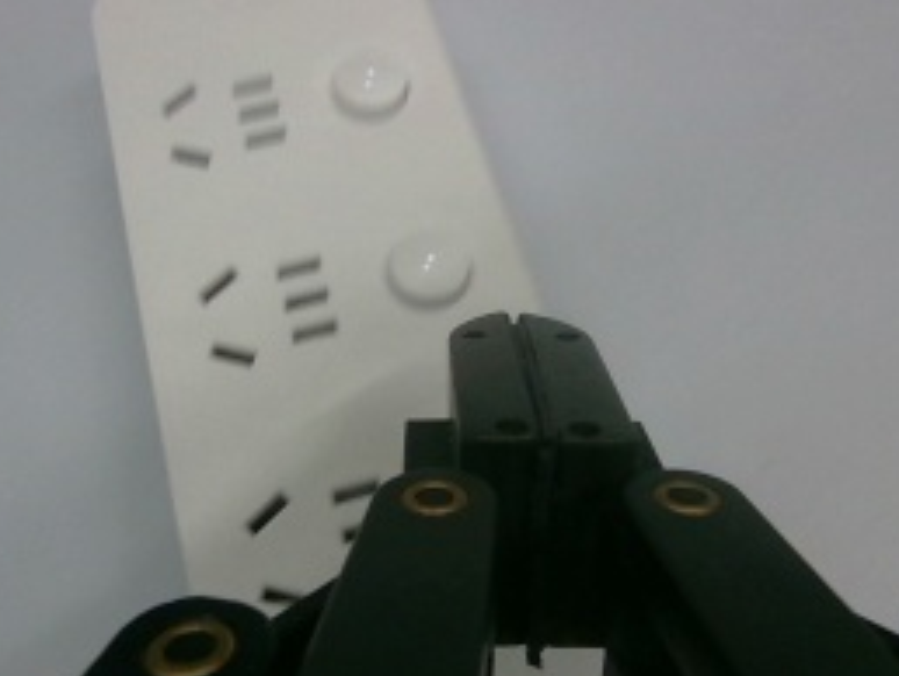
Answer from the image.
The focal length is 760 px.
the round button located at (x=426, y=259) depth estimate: 0.134 meters
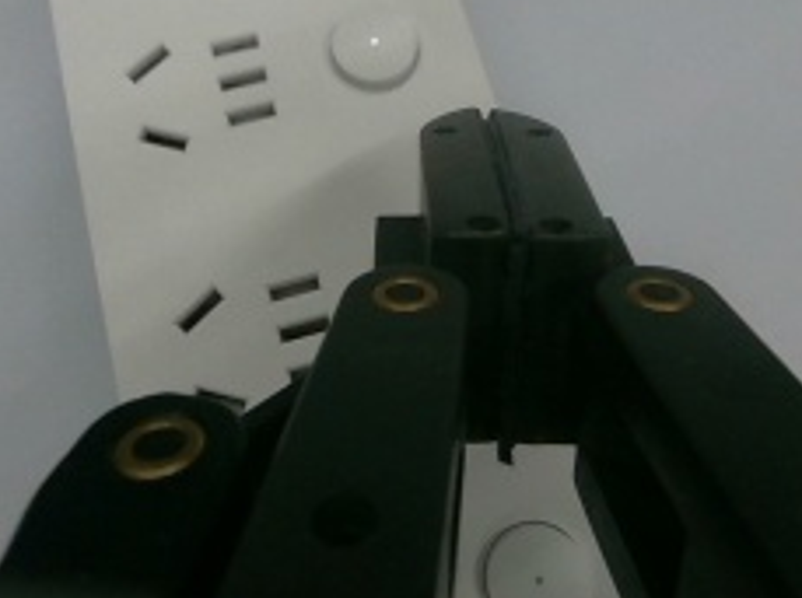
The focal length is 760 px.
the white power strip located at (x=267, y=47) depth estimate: 0.125 meters
